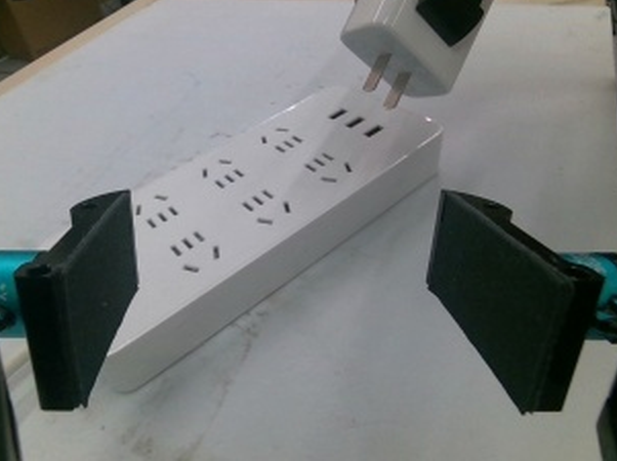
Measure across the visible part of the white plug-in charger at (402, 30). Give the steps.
Actual size ~ 4.6 cm
Edges: (355, 8), (464, 60)
Size in the image = sqrt((464 - 355)**2 + (60 - 8)**2) = 121 px
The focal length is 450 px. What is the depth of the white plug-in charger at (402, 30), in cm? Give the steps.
Distance from the camera = focal length * actual size / size in the image = 450 * 4.6 / 121 = 17.1 cm
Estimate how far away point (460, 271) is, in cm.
9.9
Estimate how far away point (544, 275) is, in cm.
7.3
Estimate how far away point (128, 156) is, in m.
0.327
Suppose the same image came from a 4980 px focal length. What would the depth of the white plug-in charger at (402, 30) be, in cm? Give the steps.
Distance from the camera = focal length * actual size / size in the image = 4980 * 4.6 / 121 = 189.3 cm
